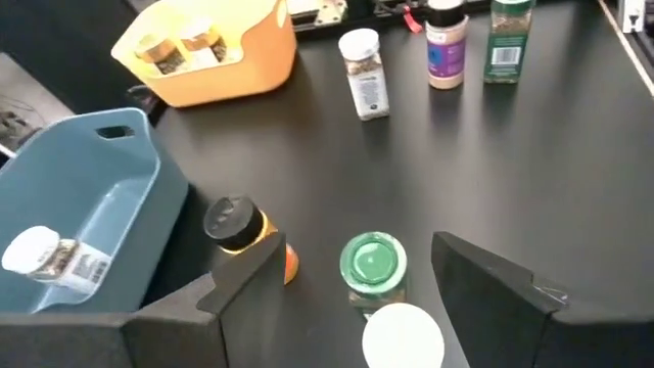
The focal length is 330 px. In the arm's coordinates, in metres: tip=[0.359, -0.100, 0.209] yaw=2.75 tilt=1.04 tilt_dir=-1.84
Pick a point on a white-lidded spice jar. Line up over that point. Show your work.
White-lidded spice jar: pixel (360, 41)
Where the gripper would land: (387, 333)
Error right in the image ≈ 0.004 m
Error up in the image ≈ 0.318 m
Image right, in the arm's axes = (cos(yaw), sin(yaw)) = (cos(2.75), sin(2.75)) = (-0.924, 0.382)
Image up, in the arm's axes = (-sin(yaw), cos(yaw)) = (-0.382, -0.924)
Move = error right × image right + error up × image up = 0.004 × (-0.924, 0.382) + 0.318 × (-0.382, -0.924) = (-0.125, -0.292) m
Target = tip + move = (0.359, -0.100) + (-0.125, -0.292) = (0.234, -0.392) m
Distance to move = √((-0.125)² + (-0.292)²) = 0.318 m
Lined up already (within 0.02 m)? 0.318 ≥ 0.02, so no
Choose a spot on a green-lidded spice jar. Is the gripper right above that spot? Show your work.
Green-lidded spice jar: pixel (373, 255)
Where the gripper would land: (387, 333)
Error right in the image ≈ -0.004 m
Error up in the image ≈ 0.050 m
Image right, in the arm's axes = (cos(yaw), sin(yaw)) = (cos(2.75), sin(2.75)) = (-0.924, 0.382)
Image up, in the arm's axes = (-sin(yaw), cos(yaw)) = (-0.382, -0.924)
Move = error right × image right + error up × image up = -0.004 × (-0.924, 0.382) + 0.050 × (-0.382, -0.924) = (-0.015, -0.048) m
Target = tip + move = (0.359, -0.100) + (-0.015, -0.048) = (0.344, -0.148) m
Distance to move = √((-0.015)² + (-0.048)²) = 0.050 m
Lined up (within 0.02 m)? 0.050 ≥ 0.02, so no
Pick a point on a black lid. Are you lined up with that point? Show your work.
Black lid: pixel (232, 218)
Where the gripper would land: (387, 333)
Error right in the image ≈ -0.115 m
Error up in the image ≈ 0.095 m
Image right, in the arm's axes = (cos(yaw), sin(yaw)) = (cos(2.75), sin(2.75)) = (-0.924, 0.382)
Image up, in the arm's axes = (-sin(yaw), cos(yaw)) = (-0.382, -0.924)
Move = error right × image right + error up × image up = -0.115 × (-0.924, 0.382) + 0.095 × (-0.382, -0.924) = (0.070, -0.132) m
Target = tip + move = (0.359, -0.100) + (0.070, -0.132) = (0.429, -0.232) m
Distance to move = √(0.070² + (-0.132)²) = 0.149 m
Lined up (within 0.02 m)? 0.149 ≥ 0.02, so no
